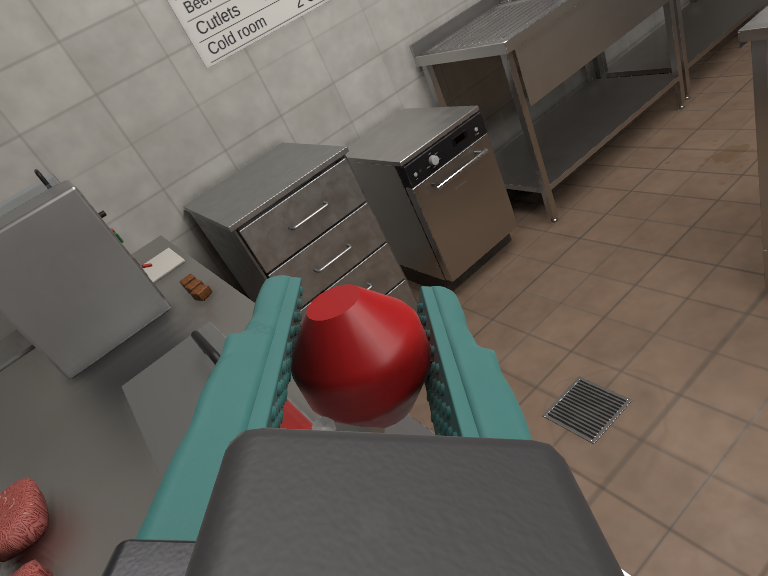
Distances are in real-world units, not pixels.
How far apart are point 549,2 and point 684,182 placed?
1024mm

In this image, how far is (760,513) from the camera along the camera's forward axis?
4.304 ft

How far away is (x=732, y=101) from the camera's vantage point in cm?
288.8

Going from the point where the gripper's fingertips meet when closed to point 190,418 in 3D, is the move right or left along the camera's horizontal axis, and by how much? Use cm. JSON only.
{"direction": "left", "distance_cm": 21.8}

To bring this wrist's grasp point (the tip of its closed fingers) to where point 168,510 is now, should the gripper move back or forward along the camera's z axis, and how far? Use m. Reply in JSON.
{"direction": "back", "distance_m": 0.090}

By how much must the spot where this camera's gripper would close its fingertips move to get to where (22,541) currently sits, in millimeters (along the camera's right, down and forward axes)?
(-572, 401, 701)

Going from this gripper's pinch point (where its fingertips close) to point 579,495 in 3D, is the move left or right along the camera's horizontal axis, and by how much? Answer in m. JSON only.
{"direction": "right", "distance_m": 0.024}

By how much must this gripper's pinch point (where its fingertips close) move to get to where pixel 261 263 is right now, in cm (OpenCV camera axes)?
(-41.7, -9.0, 171.2)

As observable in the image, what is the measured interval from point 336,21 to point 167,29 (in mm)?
740

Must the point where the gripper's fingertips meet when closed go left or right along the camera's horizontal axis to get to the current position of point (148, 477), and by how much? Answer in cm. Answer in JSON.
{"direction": "left", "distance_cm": 38.8}

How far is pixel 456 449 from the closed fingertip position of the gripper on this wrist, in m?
0.121

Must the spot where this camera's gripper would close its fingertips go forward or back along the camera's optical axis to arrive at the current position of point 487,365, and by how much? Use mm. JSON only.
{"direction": "back", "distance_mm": 43}

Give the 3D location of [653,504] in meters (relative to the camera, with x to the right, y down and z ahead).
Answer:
(0.711, 0.571, 1.431)

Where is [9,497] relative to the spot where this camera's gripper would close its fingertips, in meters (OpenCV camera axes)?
(-0.637, 0.355, 0.765)

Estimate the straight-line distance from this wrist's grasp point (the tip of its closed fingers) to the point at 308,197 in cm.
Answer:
179.9

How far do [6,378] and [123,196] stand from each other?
2.786 ft

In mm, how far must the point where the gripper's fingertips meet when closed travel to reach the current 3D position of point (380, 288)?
2022

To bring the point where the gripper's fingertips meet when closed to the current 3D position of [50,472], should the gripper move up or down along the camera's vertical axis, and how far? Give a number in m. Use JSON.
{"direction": "down", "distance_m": 0.351}

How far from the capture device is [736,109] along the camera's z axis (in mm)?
2809

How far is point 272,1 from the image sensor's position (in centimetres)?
224.8
